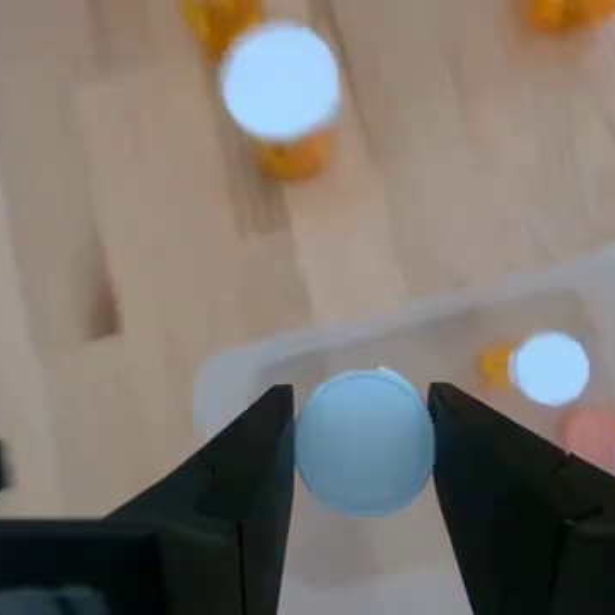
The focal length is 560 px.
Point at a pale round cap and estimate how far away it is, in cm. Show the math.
Pixel: (364, 433)
Edge pixels: (364, 371), (364, 515)
Size in the image = 515 - 371 = 144 px
Physical size ~ 2.6 cm
Distance = focal length * physical size / size in the image = 560 * 2.6 / 144 = 10.1 cm
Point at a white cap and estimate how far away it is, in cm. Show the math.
Pixel: (277, 70)
Edge pixels: (221, 82), (339, 82)
Size in the image = 339 - 221 = 118 px
Physical size ~ 4.6 cm
Distance = focal length * physical size / size in the image = 560 * 4.6 / 118 = 21.8 cm
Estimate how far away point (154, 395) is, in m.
0.273
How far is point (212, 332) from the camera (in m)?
0.274
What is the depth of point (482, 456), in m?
0.078
